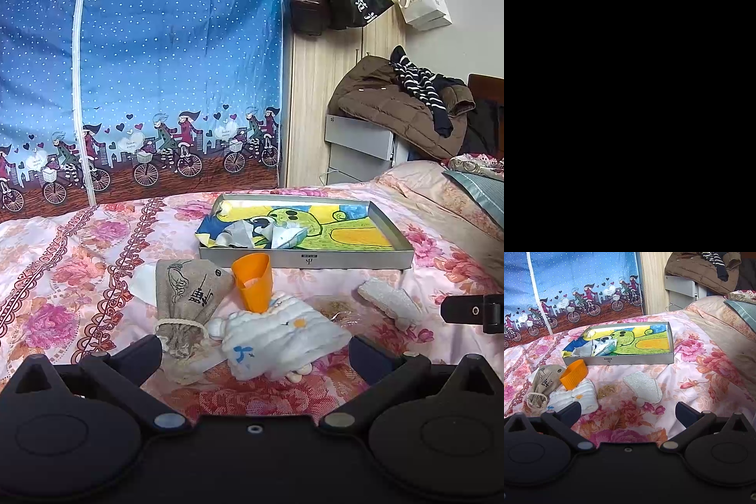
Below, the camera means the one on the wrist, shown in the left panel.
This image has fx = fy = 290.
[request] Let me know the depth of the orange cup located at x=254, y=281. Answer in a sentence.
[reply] I'd estimate 37.9 centimetres.
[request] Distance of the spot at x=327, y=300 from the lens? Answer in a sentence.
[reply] The depth is 38.3 centimetres.
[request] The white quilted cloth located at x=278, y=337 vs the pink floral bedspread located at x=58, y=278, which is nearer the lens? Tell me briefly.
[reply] the white quilted cloth
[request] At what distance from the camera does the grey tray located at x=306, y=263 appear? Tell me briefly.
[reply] Somewhere near 44.8 centimetres.
